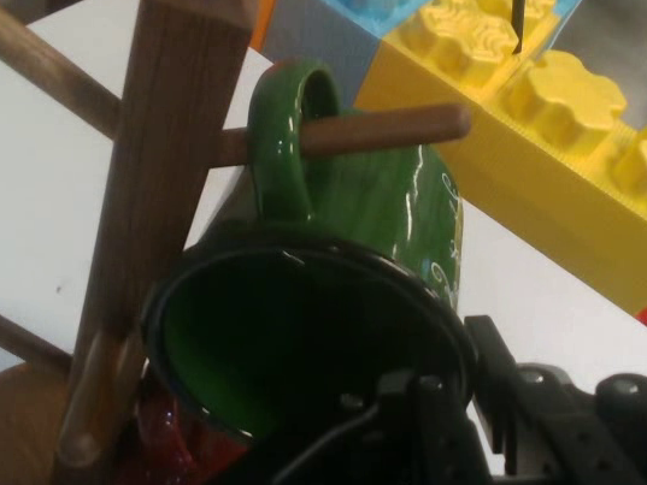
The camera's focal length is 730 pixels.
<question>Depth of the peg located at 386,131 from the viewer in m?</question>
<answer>About 0.162 meters</answer>
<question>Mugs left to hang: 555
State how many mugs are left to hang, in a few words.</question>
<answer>555 mugs</answer>
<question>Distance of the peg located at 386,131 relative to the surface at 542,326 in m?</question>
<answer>About 0.422 meters</answer>
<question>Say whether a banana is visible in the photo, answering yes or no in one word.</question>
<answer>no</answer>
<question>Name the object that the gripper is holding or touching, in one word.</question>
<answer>mug</answer>
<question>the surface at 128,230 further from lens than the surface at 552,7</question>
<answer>No</answer>
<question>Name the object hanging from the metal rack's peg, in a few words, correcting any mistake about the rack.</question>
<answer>A mug; the rack is wooden</answer>
